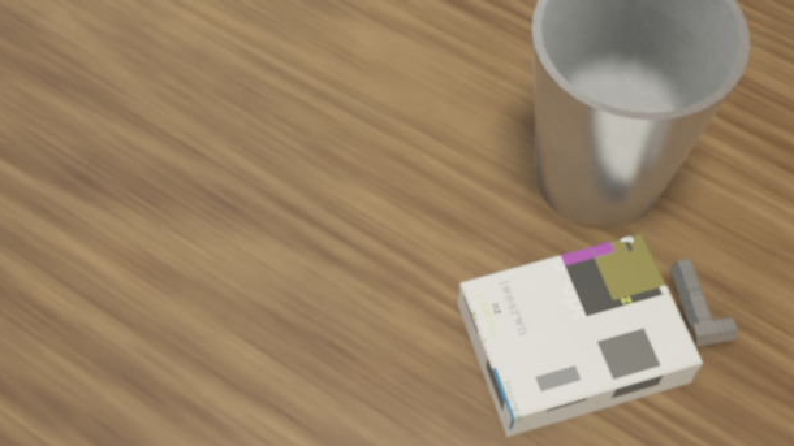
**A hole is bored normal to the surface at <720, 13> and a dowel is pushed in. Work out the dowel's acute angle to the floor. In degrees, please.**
8 deg.

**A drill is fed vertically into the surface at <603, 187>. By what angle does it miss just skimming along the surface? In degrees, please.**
7 deg.

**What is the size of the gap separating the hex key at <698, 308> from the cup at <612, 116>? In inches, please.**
0.9 inches.

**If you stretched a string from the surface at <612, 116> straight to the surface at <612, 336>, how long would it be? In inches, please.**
3.2 inches.

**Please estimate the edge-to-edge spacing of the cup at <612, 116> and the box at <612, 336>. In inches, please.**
0.5 inches.

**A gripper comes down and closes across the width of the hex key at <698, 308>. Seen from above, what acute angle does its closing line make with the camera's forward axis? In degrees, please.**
80 deg.

